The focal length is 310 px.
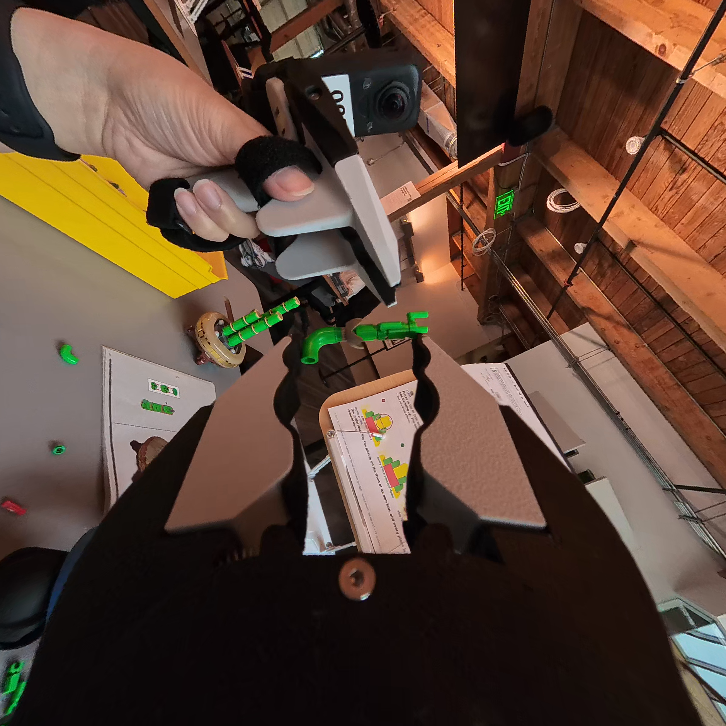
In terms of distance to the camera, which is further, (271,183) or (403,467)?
(403,467)

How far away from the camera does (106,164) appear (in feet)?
1.645

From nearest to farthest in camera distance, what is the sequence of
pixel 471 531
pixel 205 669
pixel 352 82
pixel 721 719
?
1. pixel 205 669
2. pixel 471 531
3. pixel 352 82
4. pixel 721 719

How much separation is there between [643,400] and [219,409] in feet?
17.121

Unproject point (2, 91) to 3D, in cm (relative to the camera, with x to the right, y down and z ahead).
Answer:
(-17.9, -13.4, 15.3)

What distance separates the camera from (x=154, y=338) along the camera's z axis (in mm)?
448

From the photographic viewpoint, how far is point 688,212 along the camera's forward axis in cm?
246.9

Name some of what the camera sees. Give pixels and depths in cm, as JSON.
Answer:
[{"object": "open instruction booklet", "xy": [151, 408], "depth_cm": 38.8}, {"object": "partly built bamboo model", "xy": [239, 332], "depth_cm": 52.3}]

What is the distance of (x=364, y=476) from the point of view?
506 mm

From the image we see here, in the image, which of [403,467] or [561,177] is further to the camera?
[561,177]

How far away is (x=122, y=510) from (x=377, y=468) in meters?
0.479

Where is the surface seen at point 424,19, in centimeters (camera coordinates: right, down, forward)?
(86.5, -484.8, 439.7)

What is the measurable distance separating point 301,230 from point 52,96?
0.148m

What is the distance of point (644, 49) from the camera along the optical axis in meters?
2.227

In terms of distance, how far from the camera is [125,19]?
9.282ft

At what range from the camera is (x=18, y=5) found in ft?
0.502

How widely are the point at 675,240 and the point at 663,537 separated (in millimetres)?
3188

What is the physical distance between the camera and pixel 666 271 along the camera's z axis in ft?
8.434
